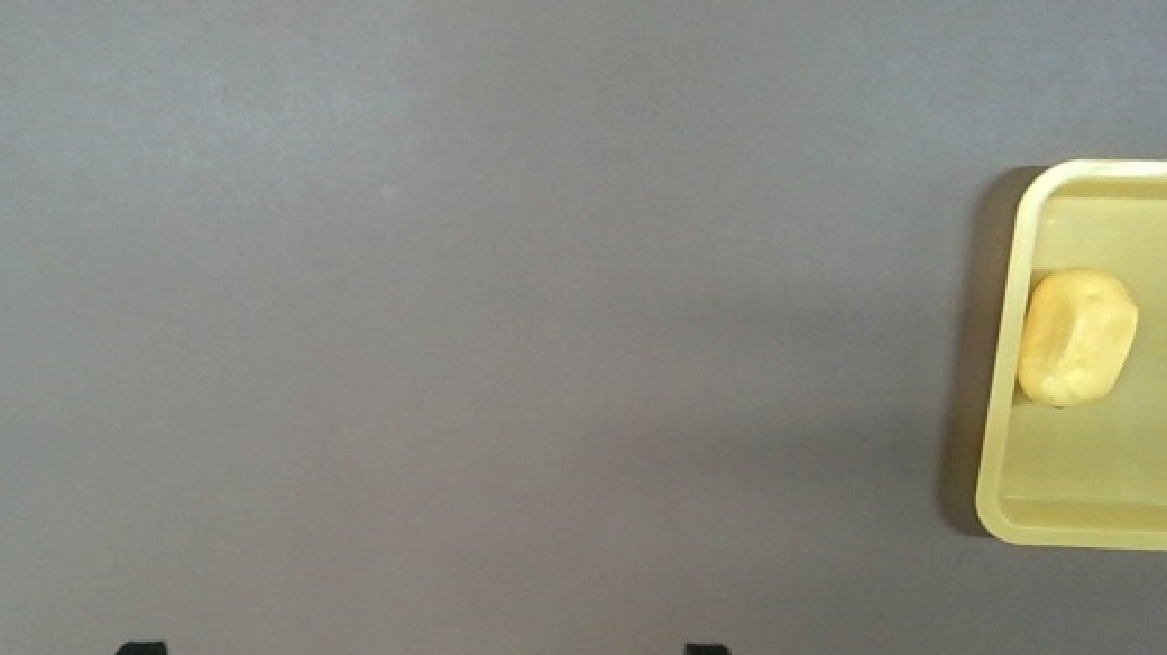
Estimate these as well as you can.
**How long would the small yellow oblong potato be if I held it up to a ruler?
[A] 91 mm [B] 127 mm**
A

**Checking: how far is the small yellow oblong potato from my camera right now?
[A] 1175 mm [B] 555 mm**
B

